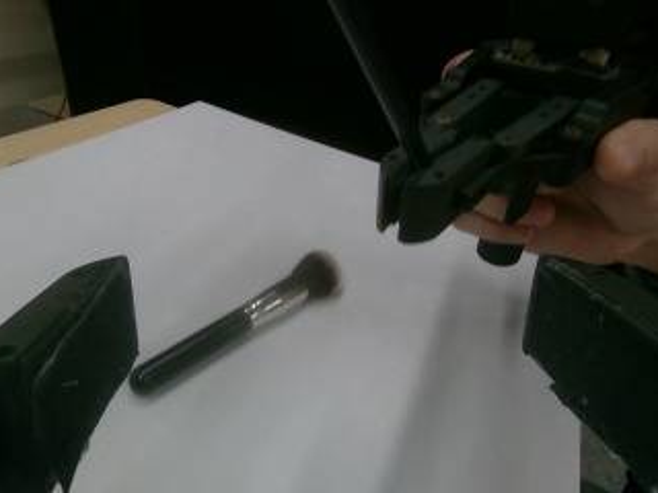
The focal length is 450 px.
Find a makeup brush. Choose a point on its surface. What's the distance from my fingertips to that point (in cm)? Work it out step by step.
Where the fingertips would meet: at (322, 275), depth ≈ 11.4 cm
Makeup brush: at (241, 321), depth ≈ 27.7 cm
Forward = object depth - fingertip depth = 27.7 - 11.4 = 16.3 cm
Right of the fingertips ≈ -3.7 cm
Down from the fingertips ≈ 3.9 cm
Straight-line distance = √(forward² + right² + down²) = √(16.3² + (-3.7)² + 3.9²) = 17.2 cm
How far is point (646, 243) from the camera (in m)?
0.237
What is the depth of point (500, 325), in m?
0.329
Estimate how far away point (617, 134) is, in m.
0.163
